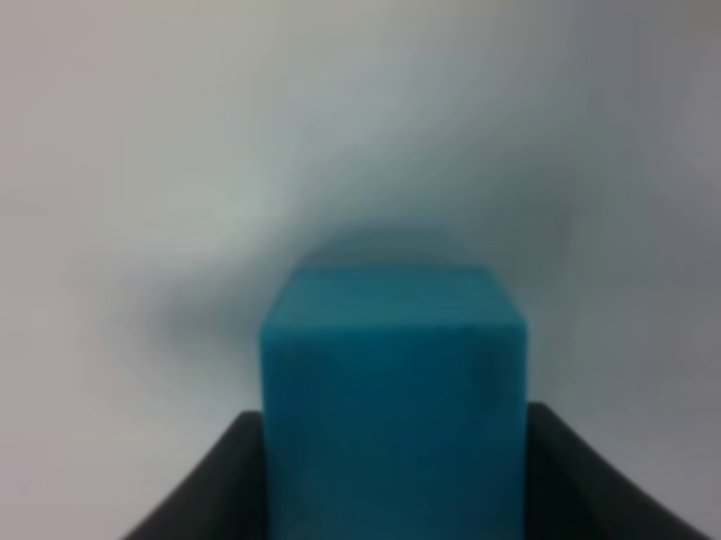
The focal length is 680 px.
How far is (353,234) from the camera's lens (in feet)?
0.47

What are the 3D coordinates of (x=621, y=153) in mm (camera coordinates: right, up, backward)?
(53, 24, -137)

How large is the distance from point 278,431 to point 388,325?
0.077 ft

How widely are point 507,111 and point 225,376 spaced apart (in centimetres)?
8.2

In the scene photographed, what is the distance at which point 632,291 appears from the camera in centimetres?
14.4

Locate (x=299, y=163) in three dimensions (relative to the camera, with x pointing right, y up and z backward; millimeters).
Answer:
(-12, 23, -139)

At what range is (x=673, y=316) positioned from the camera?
0.14 metres

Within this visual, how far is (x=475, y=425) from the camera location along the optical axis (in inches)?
4.11

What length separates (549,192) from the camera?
0.14 m

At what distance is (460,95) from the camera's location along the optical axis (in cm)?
13.5

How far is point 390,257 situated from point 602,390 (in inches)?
2.17

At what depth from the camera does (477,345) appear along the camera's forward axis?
10.3 centimetres

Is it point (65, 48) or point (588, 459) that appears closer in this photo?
point (588, 459)

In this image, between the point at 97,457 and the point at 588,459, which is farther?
the point at 97,457

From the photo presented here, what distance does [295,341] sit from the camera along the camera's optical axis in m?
0.10

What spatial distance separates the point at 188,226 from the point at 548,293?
0.08 metres

